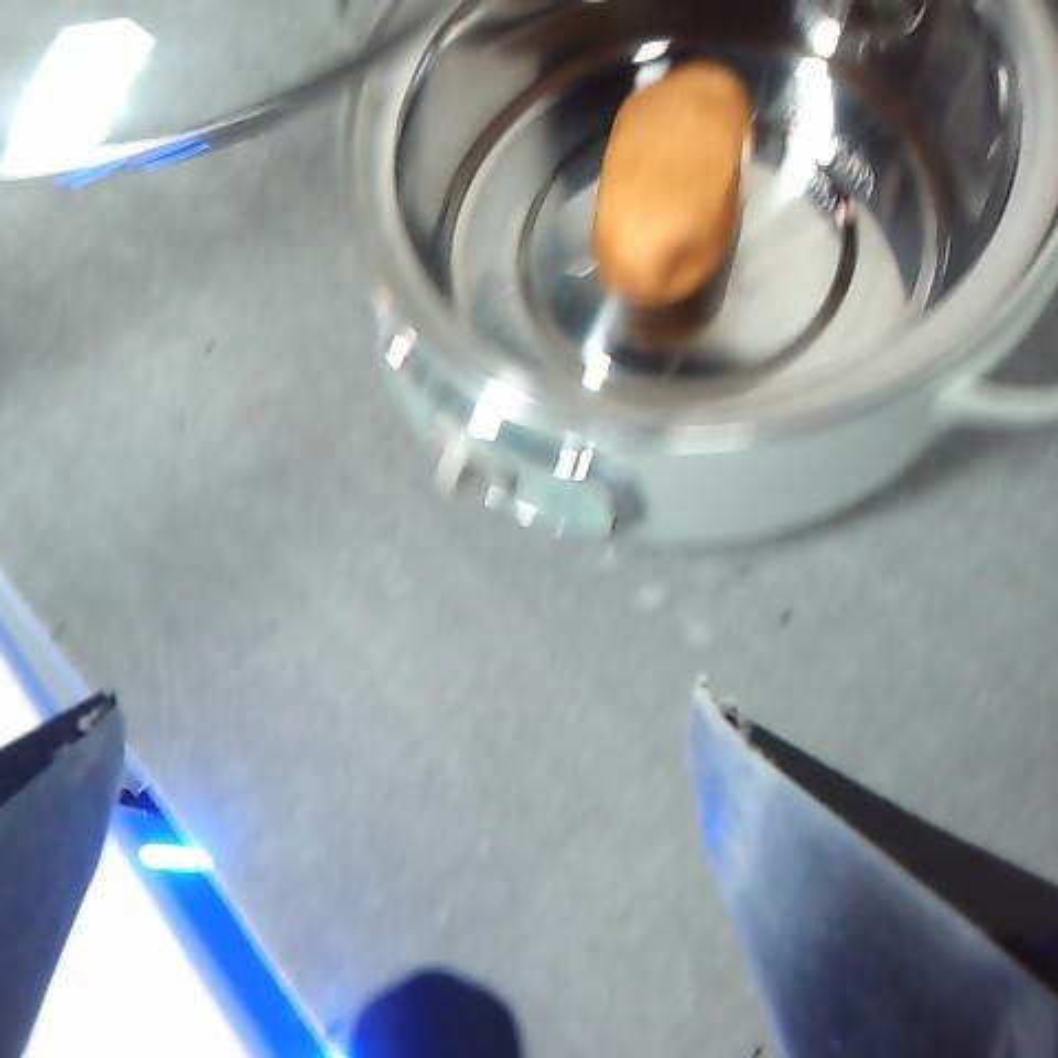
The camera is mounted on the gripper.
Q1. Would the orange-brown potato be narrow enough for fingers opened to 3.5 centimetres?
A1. no

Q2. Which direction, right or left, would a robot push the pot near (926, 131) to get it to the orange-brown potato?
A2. left

